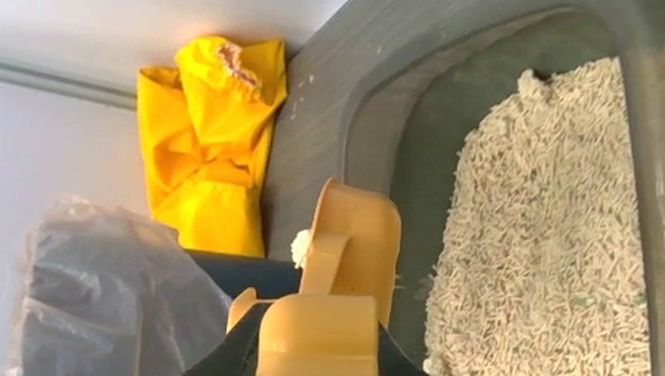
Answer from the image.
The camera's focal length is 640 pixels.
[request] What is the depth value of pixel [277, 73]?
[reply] The camera is 0.827 metres from pixel [277, 73].
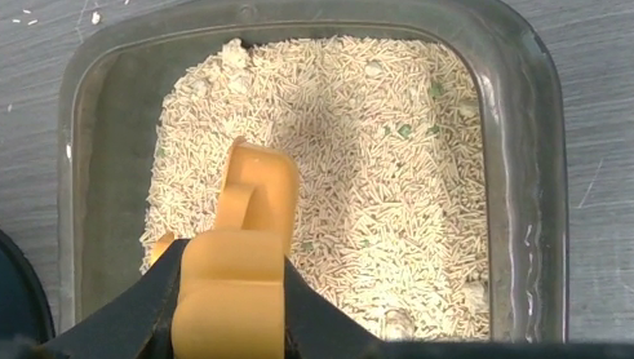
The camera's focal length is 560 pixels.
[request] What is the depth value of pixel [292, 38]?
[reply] The camera is 0.339 metres from pixel [292, 38].
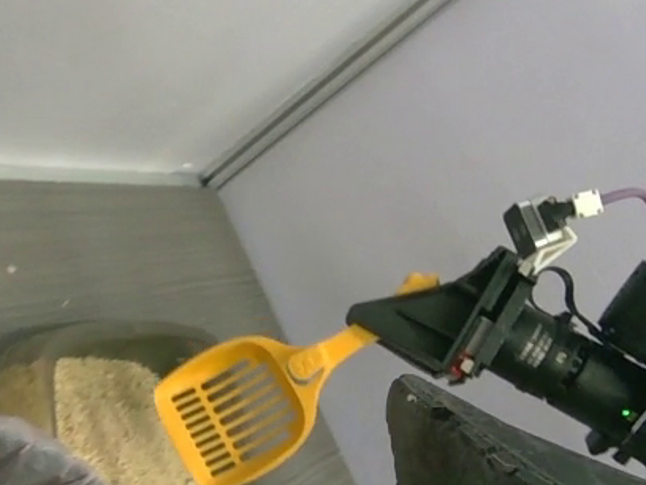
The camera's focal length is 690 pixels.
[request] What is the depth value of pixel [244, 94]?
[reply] The camera is 0.859 metres from pixel [244, 94].
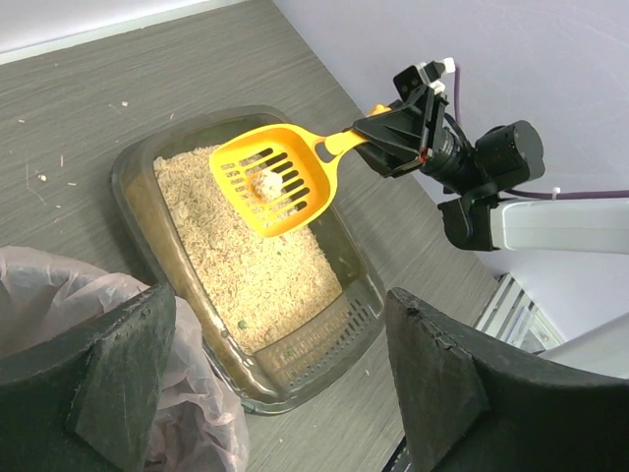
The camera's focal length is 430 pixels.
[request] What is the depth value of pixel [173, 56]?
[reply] The camera is 0.636 metres from pixel [173, 56].
